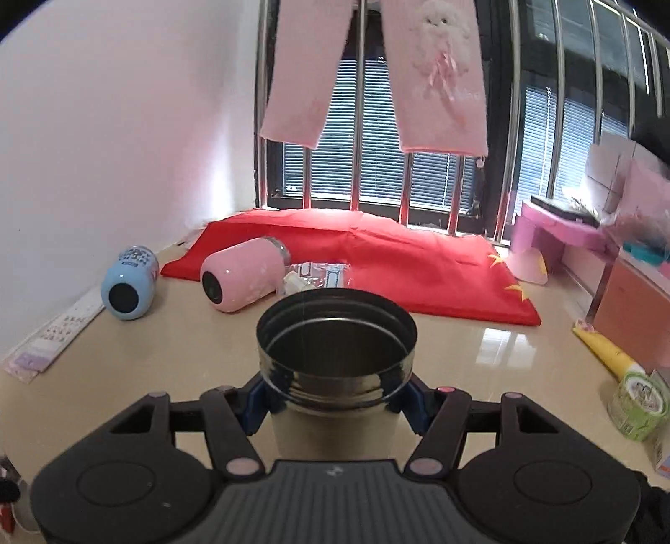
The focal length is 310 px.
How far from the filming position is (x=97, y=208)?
17.25 inches

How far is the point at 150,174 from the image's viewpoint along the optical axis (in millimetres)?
561

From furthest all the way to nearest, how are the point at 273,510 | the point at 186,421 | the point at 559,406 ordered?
1. the point at 559,406
2. the point at 186,421
3. the point at 273,510

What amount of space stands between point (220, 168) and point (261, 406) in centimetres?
89.9

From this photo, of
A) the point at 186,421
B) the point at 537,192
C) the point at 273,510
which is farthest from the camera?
the point at 537,192

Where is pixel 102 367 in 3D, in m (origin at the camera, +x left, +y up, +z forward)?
(0.280, -0.079, 0.289)

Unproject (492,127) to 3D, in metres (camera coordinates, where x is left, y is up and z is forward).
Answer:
(-0.416, 0.465, 0.659)

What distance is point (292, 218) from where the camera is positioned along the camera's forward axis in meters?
0.681

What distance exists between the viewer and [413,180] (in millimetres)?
785

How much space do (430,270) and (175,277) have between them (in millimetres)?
461

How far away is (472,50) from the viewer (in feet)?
1.514

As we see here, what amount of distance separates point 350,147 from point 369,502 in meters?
0.850

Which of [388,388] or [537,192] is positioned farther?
[537,192]

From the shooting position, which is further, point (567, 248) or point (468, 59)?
point (567, 248)

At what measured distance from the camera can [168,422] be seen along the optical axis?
7.2 centimetres

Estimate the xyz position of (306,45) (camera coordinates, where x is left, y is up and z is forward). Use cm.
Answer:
(7.1, 60.4, 54.5)

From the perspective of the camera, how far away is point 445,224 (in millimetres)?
816

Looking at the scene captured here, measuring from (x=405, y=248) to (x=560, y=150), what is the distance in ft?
1.772

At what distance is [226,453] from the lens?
0.060 meters

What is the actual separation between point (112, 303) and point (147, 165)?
1.222 ft

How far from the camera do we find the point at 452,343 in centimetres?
36.9

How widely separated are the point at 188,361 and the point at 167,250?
45.1cm

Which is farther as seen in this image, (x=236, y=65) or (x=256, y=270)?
(x=236, y=65)
